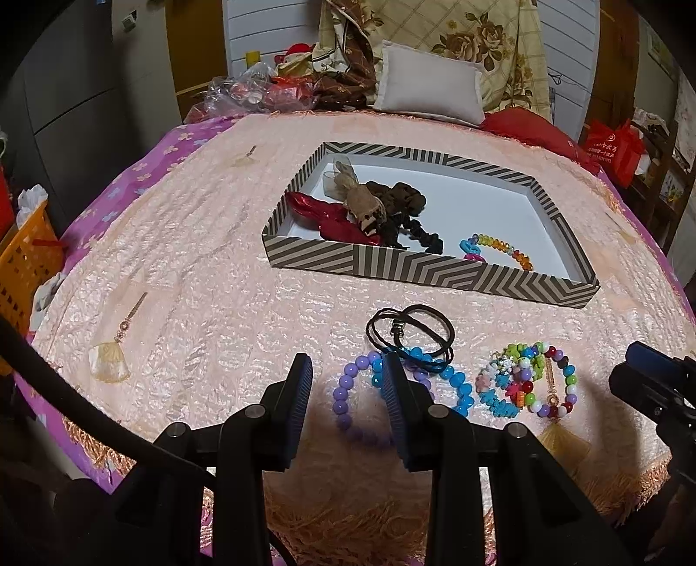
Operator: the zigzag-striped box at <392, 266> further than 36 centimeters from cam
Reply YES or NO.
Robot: NO
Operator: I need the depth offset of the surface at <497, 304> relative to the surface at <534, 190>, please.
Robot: -9.9 centimeters
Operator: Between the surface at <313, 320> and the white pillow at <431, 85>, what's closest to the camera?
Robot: the surface at <313, 320>
